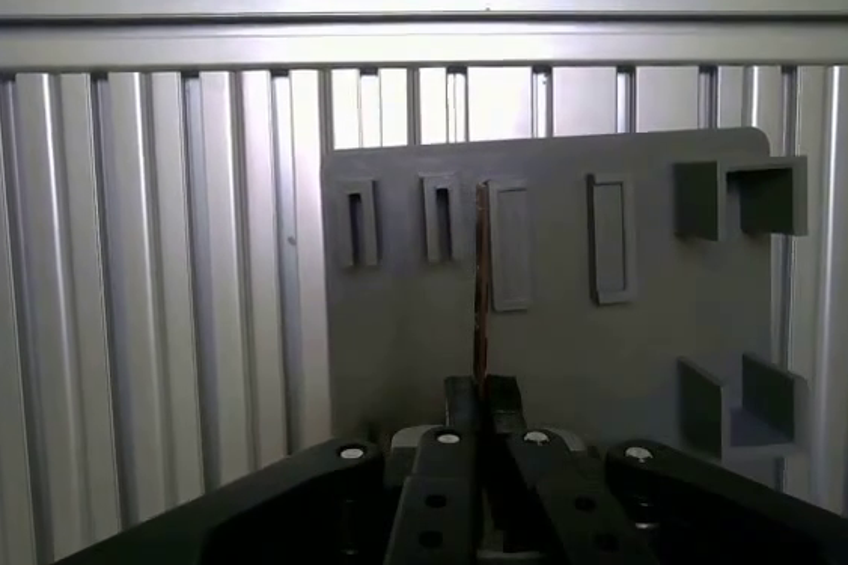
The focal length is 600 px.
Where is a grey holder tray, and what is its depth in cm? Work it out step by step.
Position in the image: (630, 240)
Opposite edges: (329, 297), (769, 295)
Apparent span = √((769 − 329)² + (297 − 295)²) = 440 px
True span ≈ 20.7 cm
Distance from the camera = focal length × true span ÷ apparent span = 600 × 20.7 ÷ 440 = 28.2 cm
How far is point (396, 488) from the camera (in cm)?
10.6
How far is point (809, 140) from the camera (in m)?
0.28
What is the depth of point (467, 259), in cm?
26.9
